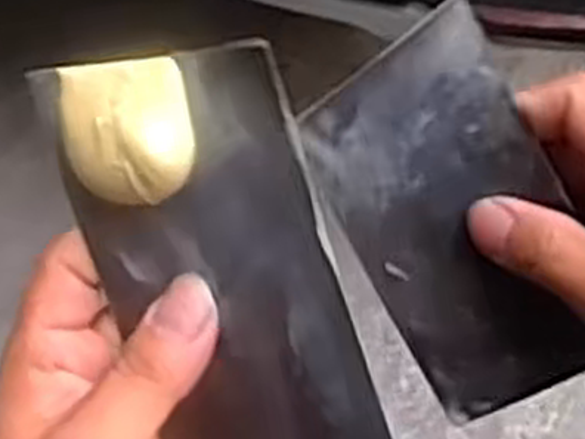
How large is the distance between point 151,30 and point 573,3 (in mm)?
750

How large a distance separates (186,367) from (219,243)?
0.120 feet

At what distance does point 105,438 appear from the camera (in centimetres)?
32.0

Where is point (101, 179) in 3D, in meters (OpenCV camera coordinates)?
(-0.054, -0.011, 0.327)

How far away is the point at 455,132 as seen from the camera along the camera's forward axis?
40.0 centimetres

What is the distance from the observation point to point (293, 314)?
1.097 ft

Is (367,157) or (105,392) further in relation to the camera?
(367,157)

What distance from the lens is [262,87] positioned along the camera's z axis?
0.32 m

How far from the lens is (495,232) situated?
0.39 metres

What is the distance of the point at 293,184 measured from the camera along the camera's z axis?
0.33 meters

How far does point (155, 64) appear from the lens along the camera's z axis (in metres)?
0.33

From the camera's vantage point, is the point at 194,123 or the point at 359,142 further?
the point at 359,142

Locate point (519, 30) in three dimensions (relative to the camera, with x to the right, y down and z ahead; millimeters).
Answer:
(224, -187, 1171)

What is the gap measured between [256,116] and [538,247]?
11.3 centimetres

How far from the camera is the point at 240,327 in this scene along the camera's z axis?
342mm

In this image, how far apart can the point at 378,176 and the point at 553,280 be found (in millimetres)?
70

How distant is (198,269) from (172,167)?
0.03 meters

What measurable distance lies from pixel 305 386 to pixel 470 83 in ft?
0.40

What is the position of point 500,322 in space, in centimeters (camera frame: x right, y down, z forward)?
(7.4, 3.7, 42.2)

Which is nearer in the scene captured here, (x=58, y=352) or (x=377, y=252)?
(x=58, y=352)

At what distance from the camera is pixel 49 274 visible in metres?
0.35
